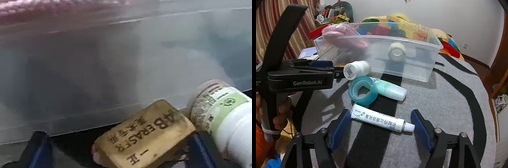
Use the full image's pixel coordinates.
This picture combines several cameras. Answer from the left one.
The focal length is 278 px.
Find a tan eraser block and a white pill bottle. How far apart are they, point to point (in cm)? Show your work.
Tan eraser block: at (144, 146), depth ~ 11.0 cm
White pill bottle: at (239, 132), depth ~ 10.2 cm
Gap in the image plane ~ 3.8 cm
Depth gap = 11.0 - 10.2 = 0.8 cm
Total distance = sqrt(gap in the image plane**2 + depth gap**2) = sqrt(3.8**2 + 0.8**2) = 3.9 cm
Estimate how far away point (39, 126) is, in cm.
12.0
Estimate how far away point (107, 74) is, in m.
0.105
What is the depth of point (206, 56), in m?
0.116
